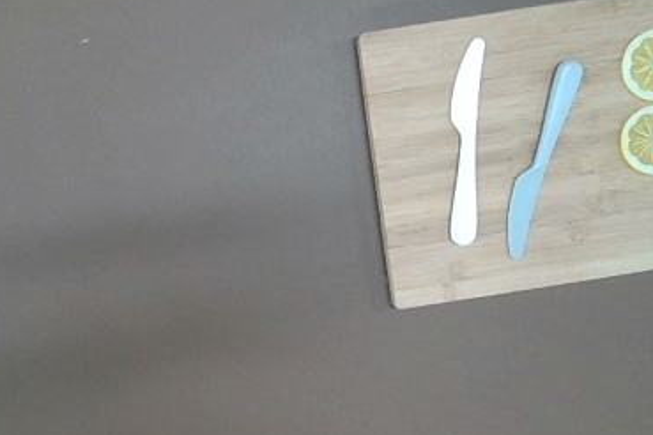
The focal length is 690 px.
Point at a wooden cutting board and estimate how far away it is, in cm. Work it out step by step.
Location: (607, 220)
Opposite edges: (548, 6), (588, 277)
Apparent span = √((588 − 548)² + (277 − 6)²) = 274 px
True span ≈ 23.5 cm
Distance from the camera = focal length × true span / apparent span = 690 × 23.5 / 274 = 59.2 cm
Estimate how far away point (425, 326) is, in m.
0.612
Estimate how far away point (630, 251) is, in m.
0.596
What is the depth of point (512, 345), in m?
0.614
